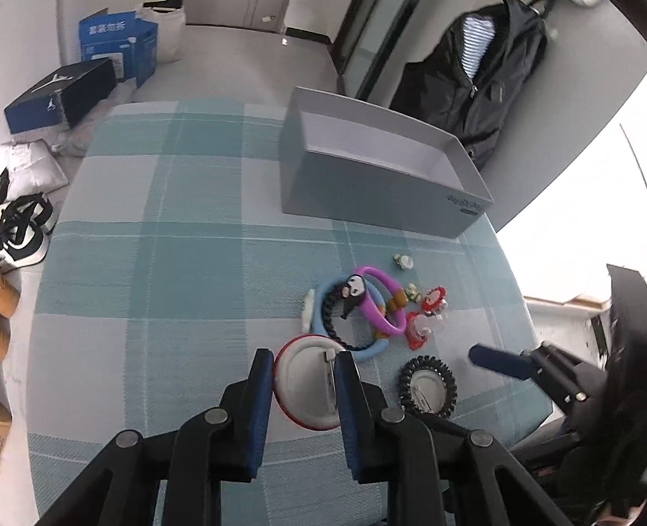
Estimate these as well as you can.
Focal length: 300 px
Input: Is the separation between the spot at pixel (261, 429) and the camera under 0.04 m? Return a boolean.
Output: False
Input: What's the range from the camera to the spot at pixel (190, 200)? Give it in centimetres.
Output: About 20.2 cm.
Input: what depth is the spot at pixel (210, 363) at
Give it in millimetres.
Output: About 152 mm.
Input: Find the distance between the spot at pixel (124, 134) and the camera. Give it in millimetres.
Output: About 215 mm.
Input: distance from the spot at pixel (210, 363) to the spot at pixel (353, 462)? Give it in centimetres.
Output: About 11.6 cm.
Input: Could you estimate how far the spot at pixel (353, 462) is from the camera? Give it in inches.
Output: About 2.4 in.
